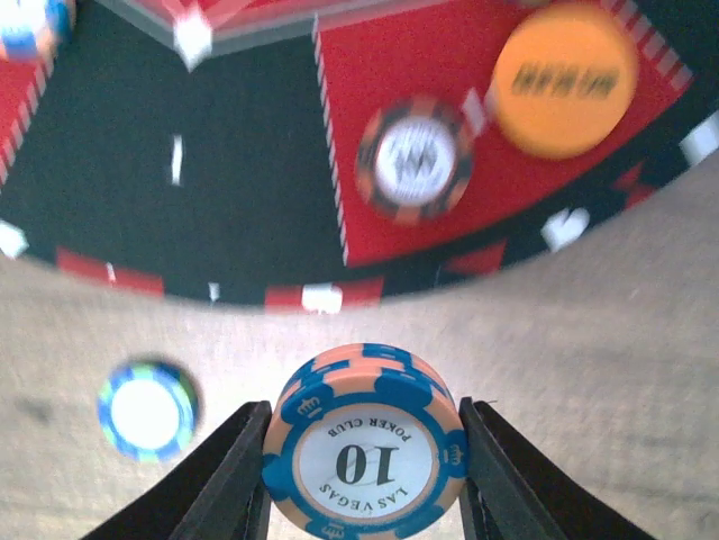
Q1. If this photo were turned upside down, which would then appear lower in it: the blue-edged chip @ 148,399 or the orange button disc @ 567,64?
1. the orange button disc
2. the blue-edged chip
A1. 1

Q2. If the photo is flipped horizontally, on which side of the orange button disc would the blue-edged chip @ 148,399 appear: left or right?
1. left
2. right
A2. 2

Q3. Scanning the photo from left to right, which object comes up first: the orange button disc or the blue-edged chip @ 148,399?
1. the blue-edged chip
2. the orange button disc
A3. 1

